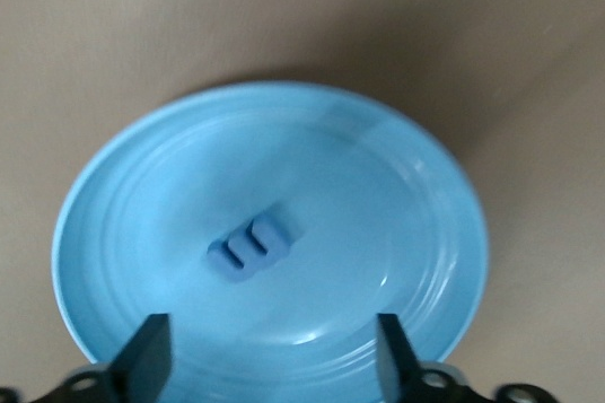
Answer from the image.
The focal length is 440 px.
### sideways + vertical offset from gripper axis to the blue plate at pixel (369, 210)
4.2 cm right, then 3.7 cm up

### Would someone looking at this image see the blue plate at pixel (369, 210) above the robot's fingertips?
yes

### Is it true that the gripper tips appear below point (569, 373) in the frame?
no

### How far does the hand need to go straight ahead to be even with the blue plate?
approximately 4.6 cm

